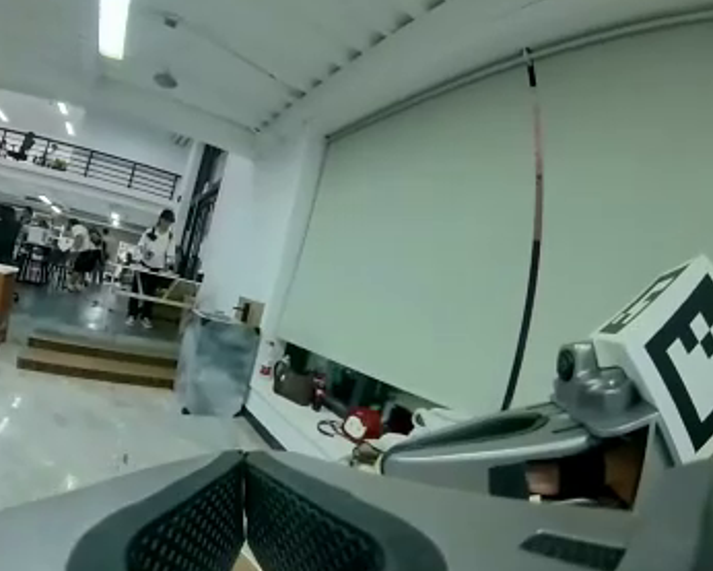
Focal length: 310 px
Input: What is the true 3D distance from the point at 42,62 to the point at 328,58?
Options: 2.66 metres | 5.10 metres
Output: 2.66 metres
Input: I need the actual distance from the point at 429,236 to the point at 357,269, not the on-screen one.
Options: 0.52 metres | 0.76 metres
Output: 0.52 metres
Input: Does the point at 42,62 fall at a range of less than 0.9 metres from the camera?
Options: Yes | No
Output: No
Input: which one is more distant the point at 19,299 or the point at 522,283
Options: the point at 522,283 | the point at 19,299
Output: the point at 19,299
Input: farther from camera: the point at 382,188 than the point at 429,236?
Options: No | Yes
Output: Yes
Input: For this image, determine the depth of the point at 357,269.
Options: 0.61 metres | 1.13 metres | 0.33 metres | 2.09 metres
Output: 2.09 metres
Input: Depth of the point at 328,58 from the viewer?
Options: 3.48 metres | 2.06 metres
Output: 2.06 metres
